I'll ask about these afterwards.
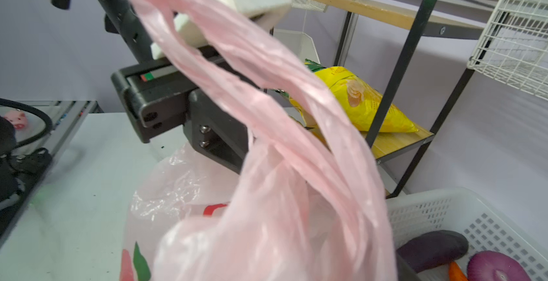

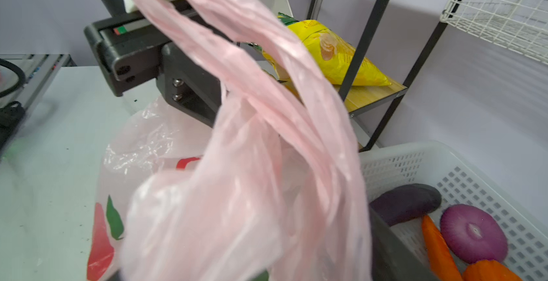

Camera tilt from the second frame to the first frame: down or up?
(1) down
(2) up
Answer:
(2)
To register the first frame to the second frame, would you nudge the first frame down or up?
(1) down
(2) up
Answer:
(2)
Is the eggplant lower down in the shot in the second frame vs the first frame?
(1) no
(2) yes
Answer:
(1)
